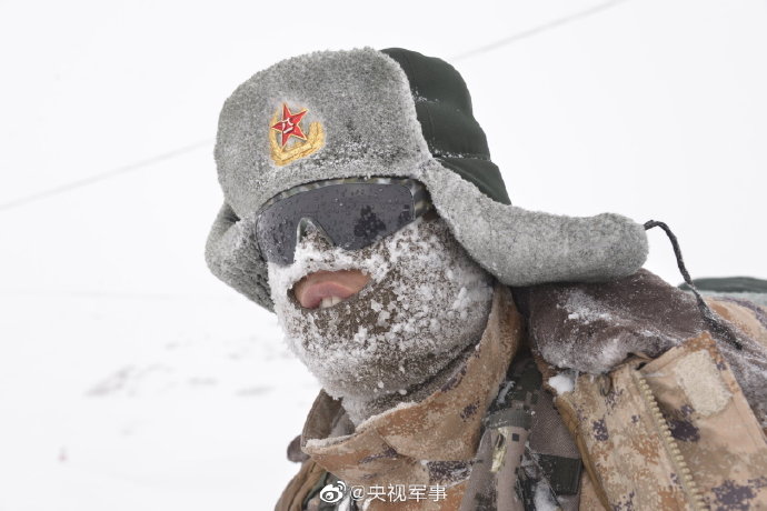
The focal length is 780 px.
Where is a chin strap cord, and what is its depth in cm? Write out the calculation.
Position in the image: (703, 306)
Endpoints: (654, 220), (738, 349)
Apparent size = √((738 − 654)² + (349 − 220)²) = 154 px
True size ≈ 10.5 cm
Distance = focal length × true size / apparent size = 780 × 10.5 / 154 = 53.2 cm
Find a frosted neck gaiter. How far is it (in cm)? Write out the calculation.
Position in the image: (386, 316)
Endpoints: (292, 351), (490, 276)
Apparent size = √((490 − 292)² + (351 − 276)²) = 212 px
True size ≈ 16.2 cm
Distance = focal length × true size / apparent size = 780 × 16.2 / 212 = 59.6 cm
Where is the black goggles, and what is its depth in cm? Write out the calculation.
Position in the image: (338, 213)
Endpoints: (256, 231), (427, 196)
Apparent size = √((427 − 256)² + (231 − 196)²) = 175 px
True size ≈ 13.5 cm
Distance = focal length × true size / apparent size = 780 × 13.5 / 175 = 60.2 cm
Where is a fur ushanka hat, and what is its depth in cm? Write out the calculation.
Position in the image: (392, 141)
Endpoints: (222, 118), (646, 241)
Apparent size = √((646 − 222)² + (241 − 118)²) = 441 px
True size ≈ 34.9 cm
Distance = focal length × true size / apparent size = 780 × 34.9 / 441 = 61.7 cm
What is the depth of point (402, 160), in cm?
60.8
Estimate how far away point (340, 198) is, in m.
0.60
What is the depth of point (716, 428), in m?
0.48
